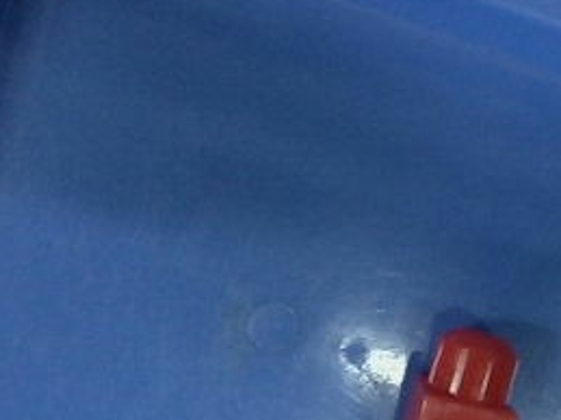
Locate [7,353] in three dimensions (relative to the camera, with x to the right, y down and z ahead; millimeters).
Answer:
(-88, 47, 341)

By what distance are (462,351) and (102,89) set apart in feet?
0.464

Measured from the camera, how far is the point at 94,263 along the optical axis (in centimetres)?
33.8

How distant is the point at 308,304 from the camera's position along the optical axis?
0.335m

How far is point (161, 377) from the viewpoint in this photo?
339 millimetres

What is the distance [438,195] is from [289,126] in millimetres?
54

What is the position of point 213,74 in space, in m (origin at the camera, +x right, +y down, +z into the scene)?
(-0.021, -0.043, 0.331)

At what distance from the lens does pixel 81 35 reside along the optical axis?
1.090 ft

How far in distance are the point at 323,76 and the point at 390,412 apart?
115mm

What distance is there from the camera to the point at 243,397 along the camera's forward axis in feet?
1.111

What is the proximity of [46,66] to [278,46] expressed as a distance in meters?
0.073

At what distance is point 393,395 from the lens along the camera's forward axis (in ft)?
1.103

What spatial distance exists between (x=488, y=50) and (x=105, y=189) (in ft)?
0.432

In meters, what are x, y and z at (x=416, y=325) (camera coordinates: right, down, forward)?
(0.046, 0.039, 0.334)

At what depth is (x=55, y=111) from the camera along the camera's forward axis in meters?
0.334

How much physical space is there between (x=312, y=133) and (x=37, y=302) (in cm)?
10.4

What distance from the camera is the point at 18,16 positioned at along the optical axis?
0.333 meters

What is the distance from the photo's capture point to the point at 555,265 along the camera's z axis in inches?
12.97
